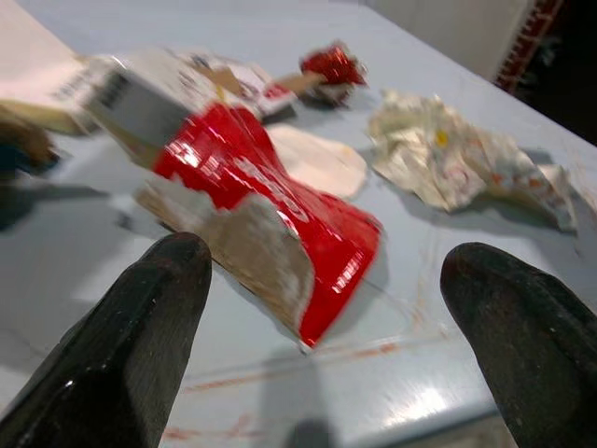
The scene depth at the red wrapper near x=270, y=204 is 16.3cm.
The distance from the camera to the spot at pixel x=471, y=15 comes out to 89.3cm.
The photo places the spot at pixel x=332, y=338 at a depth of 15.7cm.
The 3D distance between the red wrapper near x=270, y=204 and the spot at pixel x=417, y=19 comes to 88.7cm.
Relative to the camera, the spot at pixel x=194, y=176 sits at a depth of 17.1cm.
